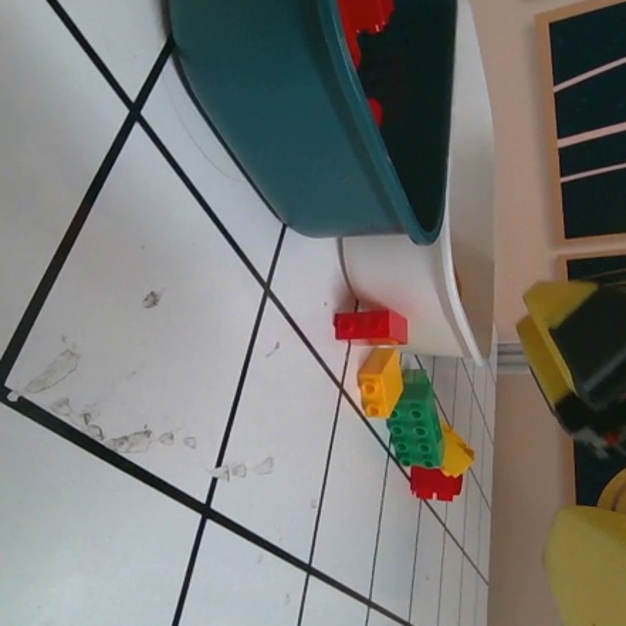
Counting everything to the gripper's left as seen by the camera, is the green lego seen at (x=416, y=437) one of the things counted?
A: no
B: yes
A: no
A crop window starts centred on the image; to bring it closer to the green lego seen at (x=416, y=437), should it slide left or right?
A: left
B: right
B: right
